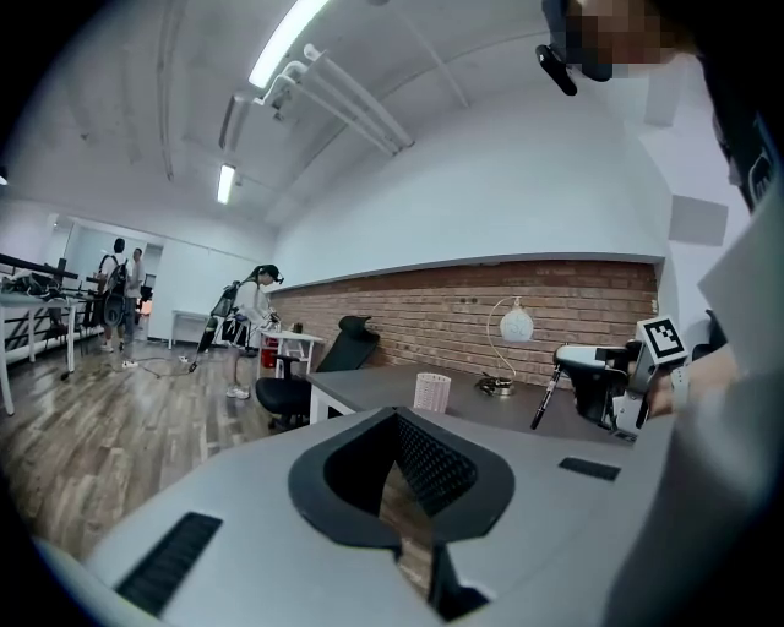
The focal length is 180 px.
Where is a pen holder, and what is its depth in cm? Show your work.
Location: (430, 393)
Edge pixels: (415, 389), (448, 394)
Size in pixels = √((448 − 415)² + (394 − 389)²) = 33 px
Real size ≈ 8.3 cm
Depth = focal length × real size ÷ size in pixels = 180 × 8.3 ÷ 33 = 45.3 cm
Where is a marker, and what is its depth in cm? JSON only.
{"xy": [545, 399], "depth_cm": 21.4}
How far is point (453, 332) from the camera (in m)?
1.168
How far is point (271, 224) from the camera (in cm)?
392.3
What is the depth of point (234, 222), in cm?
329.1
